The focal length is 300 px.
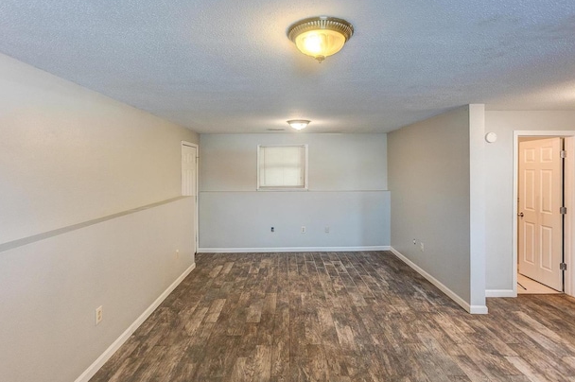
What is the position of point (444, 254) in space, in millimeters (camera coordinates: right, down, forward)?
(2016, 816, 3841)

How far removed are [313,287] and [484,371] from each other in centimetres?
206

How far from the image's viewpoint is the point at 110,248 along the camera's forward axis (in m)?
2.53

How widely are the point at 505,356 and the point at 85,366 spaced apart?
331cm

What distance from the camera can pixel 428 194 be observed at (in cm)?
426

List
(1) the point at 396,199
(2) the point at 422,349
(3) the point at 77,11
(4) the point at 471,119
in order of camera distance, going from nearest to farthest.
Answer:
(3) the point at 77,11, (2) the point at 422,349, (4) the point at 471,119, (1) the point at 396,199

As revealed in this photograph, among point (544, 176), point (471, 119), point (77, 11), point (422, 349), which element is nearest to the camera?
point (77, 11)

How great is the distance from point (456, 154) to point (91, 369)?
4110 mm

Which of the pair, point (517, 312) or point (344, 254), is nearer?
point (517, 312)

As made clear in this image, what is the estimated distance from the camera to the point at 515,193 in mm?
3678

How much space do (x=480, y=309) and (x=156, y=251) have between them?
368cm

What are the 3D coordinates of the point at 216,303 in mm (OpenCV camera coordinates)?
(-839, 1328, 3518)

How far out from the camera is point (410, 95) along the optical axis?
2896 millimetres

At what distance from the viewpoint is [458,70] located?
7.05 feet

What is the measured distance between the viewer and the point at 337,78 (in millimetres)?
2325

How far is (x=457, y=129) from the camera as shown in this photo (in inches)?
138

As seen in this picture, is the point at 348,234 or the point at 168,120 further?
the point at 348,234

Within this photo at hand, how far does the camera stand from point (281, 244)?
19.3ft

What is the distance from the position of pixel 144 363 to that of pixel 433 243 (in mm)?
3672

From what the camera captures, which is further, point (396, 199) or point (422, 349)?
point (396, 199)

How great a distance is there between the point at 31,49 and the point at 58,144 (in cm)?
67

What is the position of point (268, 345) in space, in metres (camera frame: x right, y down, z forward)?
(-0.17, 1.37, 2.66)

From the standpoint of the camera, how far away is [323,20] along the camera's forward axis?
1.40 m
